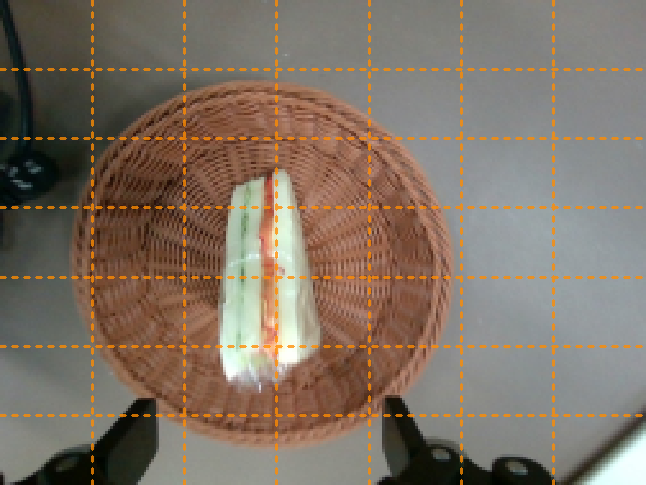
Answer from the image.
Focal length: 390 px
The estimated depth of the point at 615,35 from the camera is 30.9 centimeters.
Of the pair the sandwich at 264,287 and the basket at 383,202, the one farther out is the basket.
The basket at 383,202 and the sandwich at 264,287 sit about 13.0 centimeters from each other.
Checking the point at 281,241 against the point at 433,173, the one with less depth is the point at 281,241.
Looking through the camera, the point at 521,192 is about 33.7 centimeters away.
